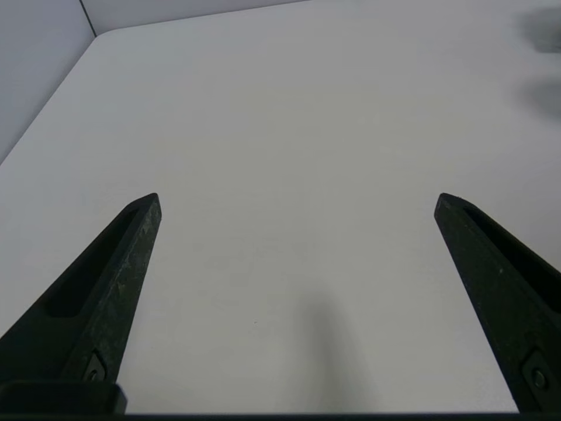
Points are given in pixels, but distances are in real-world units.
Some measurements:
(1) What is the Euclidean distance between pixel (355, 230) and pixel (76, 112)?
Solution: 0.323 meters
(2) What is the Euclidean distance between pixel (5, 26) and pixel (21, 85)?
Solution: 0.056 meters
(3) What is the Euclidean distance between pixel (442, 351) and pixel (317, 228)?
Solution: 0.097 meters
(4) Which one is more in the foreground, pixel (317, 228) or pixel (21, 85)?
Solution: pixel (317, 228)
(5) does the camera sit more than 0.2 meters from pixel (542, 96)
Yes or no?
Solution: yes
(6) Compute the depth of pixel (442, 351) in camera coordinates.
Solution: 0.177 meters
